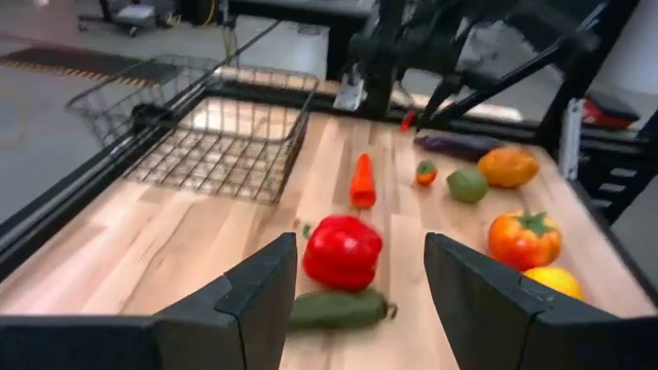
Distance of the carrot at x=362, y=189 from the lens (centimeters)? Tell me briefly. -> The estimated depth of the carrot at x=362, y=189 from the camera is 46.9cm.
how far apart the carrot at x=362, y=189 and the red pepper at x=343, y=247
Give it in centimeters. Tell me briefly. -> The straight-line distance between the carrot at x=362, y=189 and the red pepper at x=343, y=247 is 14.5cm.
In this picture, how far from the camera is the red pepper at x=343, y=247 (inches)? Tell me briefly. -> The red pepper at x=343, y=247 appears at a camera distance of 13.3in.
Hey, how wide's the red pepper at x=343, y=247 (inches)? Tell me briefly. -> The true width of the red pepper at x=343, y=247 is 2.9in.
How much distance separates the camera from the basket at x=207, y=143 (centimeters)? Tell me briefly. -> Seen from the camera, the basket at x=207, y=143 lies at a depth of 58.5cm.
